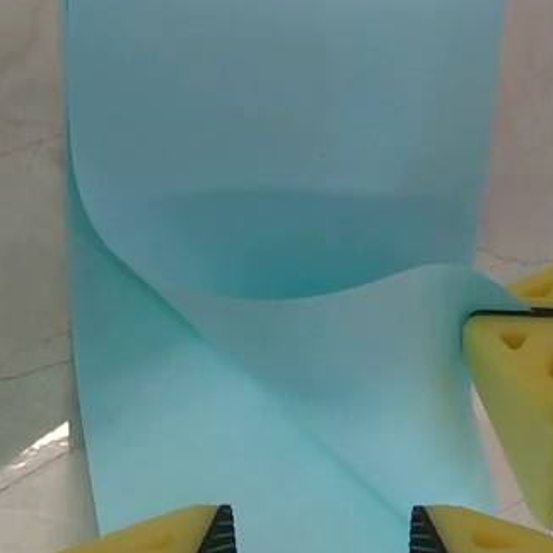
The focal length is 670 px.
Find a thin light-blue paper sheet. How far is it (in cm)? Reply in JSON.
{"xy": [282, 40], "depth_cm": 11.9}
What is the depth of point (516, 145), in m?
0.16
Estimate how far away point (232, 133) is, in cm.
11.7
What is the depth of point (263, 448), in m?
0.14
